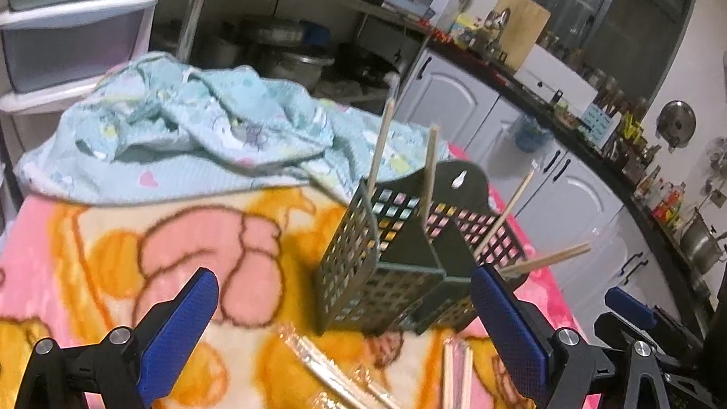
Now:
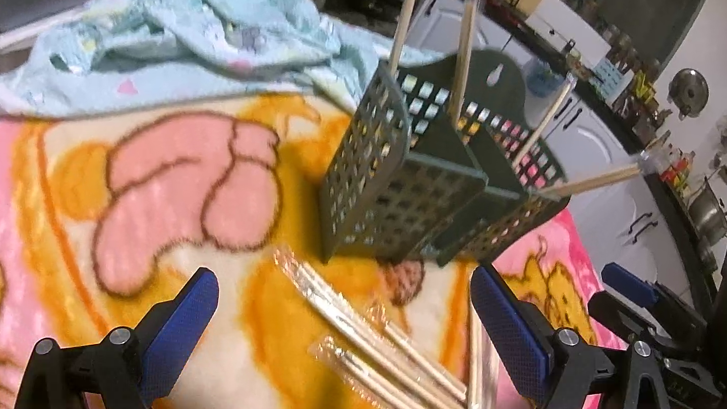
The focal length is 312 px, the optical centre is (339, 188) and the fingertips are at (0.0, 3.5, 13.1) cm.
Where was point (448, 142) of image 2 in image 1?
[416, 241]
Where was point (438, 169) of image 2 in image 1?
[403, 271]
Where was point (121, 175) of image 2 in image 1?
[151, 262]
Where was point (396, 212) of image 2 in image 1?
[375, 299]
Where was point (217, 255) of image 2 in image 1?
[234, 330]
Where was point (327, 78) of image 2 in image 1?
[321, 171]
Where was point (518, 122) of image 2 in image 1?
[484, 213]
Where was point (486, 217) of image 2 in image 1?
[451, 297]
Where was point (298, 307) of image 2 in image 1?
[299, 370]
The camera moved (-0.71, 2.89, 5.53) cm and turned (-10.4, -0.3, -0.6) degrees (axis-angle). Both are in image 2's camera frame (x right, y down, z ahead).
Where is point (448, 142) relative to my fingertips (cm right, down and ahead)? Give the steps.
In image 1: (416, 241)
Lens distortion: too large to triangulate
Estimated depth ≈ 19.9 cm
Right of the camera ≈ 7.3 cm
Down from the camera ≈ -3.1 cm
From the fingertips = (right, down, depth) - fingertips = (7.3, -3.1, 19.9) - (0.0, 3.5, 13.1) = (7.3, -6.6, 6.8) cm
Between the fingers? no
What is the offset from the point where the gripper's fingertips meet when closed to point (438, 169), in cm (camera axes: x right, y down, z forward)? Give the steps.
In image 1: (403, 271)
Lens distortion: too large to triangulate
Estimated depth ≈ 15.4 cm
Right of the camera = (x - centre x) * depth / focal length = (438 - 339) * 15.4 / 312 = 4.9 cm
Down from the camera = (y - centre y) * depth / focal length = (169 - 188) * 15.4 / 312 = -0.9 cm
From the fingertips = (right, down, depth) - fingertips = (4.9, -0.9, 15.4) - (0.0, 3.5, 13.1) = (4.9, -4.4, 2.3) cm
Between the fingers? no
